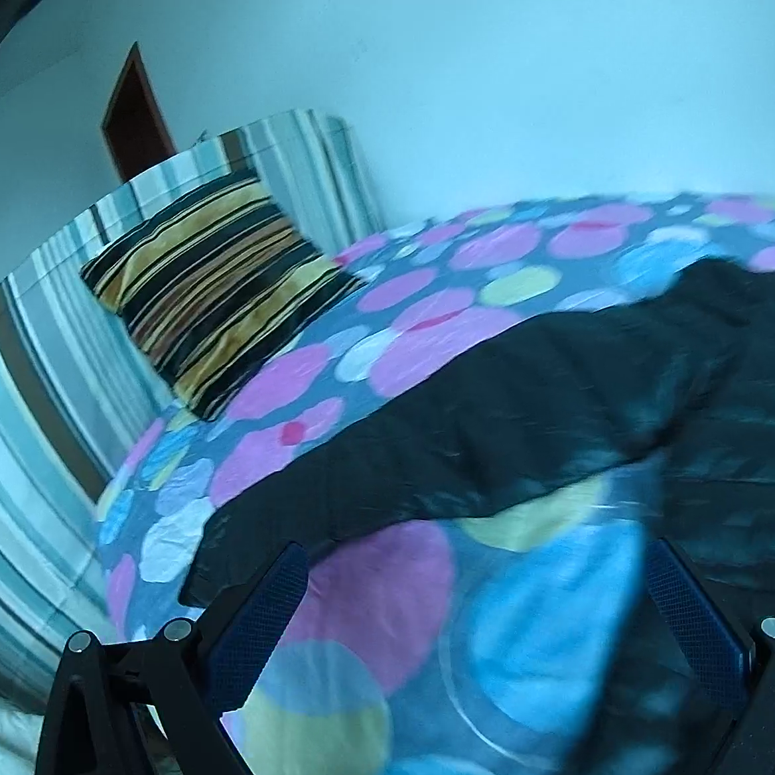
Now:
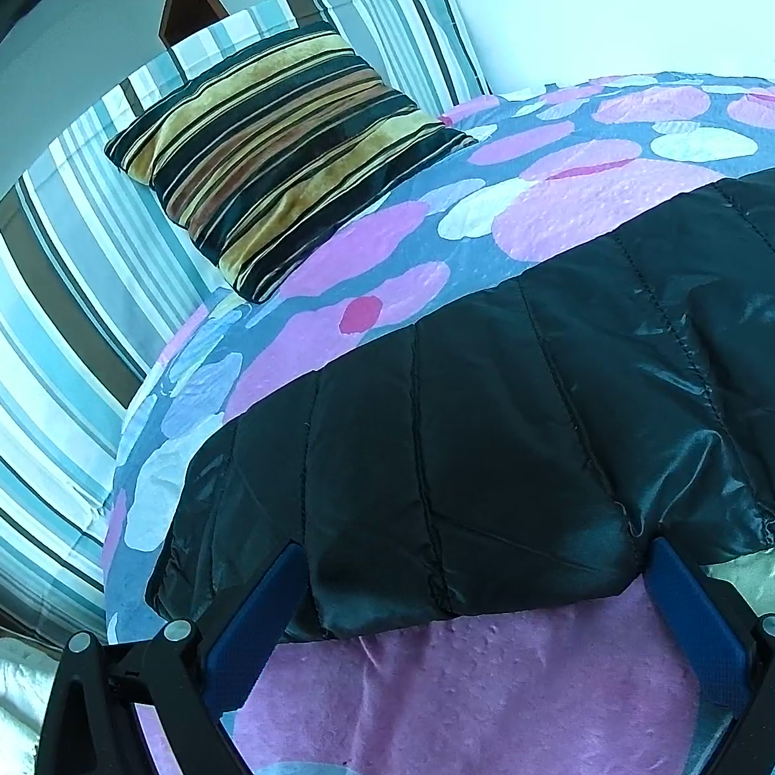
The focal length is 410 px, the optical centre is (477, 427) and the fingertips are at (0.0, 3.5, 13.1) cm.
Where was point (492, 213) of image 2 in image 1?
[371, 360]
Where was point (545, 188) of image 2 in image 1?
[404, 339]
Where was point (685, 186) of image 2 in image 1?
[488, 332]
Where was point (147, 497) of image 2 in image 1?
[157, 551]
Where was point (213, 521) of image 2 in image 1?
[227, 552]
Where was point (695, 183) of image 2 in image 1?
[496, 327]
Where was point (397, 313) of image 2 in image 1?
[314, 432]
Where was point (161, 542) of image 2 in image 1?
[181, 571]
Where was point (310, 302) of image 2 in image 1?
[255, 423]
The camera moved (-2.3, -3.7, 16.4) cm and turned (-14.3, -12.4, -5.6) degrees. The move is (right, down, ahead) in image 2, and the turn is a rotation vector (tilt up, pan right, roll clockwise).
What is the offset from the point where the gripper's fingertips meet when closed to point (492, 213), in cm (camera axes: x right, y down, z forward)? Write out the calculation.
In image 1: (371, 360)
Lens distortion: too large to triangulate
Estimated depth ≈ 27.6 cm
Right of the camera ≈ 1.1 cm
Down from the camera ≈ -15.9 cm
Offset = (right, down, depth) - fingertips = (1.1, -15.9, 27.6) - (0.0, 3.5, 13.1) = (1.1, -19.4, 14.5) cm
Is that point where the fingertips would close? no
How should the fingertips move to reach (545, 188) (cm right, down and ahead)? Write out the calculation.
In image 1: (404, 339)
Lens distortion: too large to triangulate
Estimated depth ≈ 27.4 cm
Right of the camera ≈ 5.2 cm
Down from the camera ≈ -18.3 cm
Offset = (right, down, depth) - fingertips = (5.2, -18.3, 27.4) - (0.0, 3.5, 13.1) = (5.2, -21.8, 14.3) cm
Is that point where the fingertips would close? no
